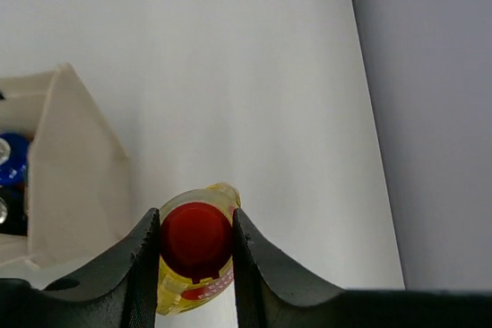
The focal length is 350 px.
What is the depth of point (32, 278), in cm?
46.1
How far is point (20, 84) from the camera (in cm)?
26.5
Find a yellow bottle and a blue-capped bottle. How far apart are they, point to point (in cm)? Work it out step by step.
Yellow bottle: at (194, 271), depth ≈ 12.4 cm
Blue-capped bottle: at (0, 154), depth ≈ 32.4 cm
Offset in the image plane ≈ 19.3 cm
Depth offset = 32.4 - 12.4 = 20.0 cm
Distance = √(offset in the image plane² + depth offset²) = √(19.3² + 20.0²) = 27.8 cm
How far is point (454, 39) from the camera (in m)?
0.426
